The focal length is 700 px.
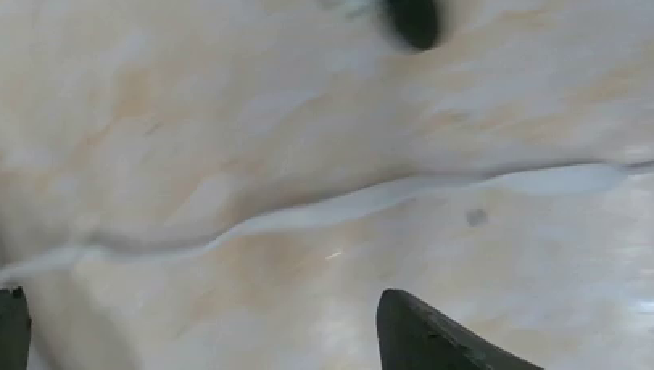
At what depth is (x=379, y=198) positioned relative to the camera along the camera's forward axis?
242 mm

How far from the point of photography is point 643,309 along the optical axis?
0.23m

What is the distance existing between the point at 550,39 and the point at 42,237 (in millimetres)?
195

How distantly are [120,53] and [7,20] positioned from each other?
0.167 ft

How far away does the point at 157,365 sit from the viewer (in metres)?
0.26

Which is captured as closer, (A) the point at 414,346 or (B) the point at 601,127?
(A) the point at 414,346

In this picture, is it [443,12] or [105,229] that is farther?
[105,229]

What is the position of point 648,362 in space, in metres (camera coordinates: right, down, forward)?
(0.099, 0.056, 0.234)

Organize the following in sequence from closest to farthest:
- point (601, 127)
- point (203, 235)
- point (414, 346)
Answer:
point (414, 346) → point (601, 127) → point (203, 235)

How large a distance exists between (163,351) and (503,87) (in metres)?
0.15

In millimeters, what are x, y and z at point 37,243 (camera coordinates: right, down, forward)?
(-115, 23, 264)

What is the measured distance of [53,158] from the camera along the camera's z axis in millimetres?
260

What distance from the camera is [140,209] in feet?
0.84

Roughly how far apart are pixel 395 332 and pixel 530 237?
11.2 cm

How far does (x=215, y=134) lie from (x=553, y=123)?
0.367 ft

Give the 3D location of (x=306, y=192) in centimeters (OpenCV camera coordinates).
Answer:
(-0.8, 0.3, 24.6)

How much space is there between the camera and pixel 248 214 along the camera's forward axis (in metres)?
0.25

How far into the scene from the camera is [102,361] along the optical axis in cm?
26.3

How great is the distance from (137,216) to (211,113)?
0.159 feet

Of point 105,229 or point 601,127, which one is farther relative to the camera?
point 105,229

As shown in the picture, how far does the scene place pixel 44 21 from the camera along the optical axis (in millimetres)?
257

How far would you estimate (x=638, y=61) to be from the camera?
0.23 m

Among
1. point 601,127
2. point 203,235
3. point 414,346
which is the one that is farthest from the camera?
point 203,235
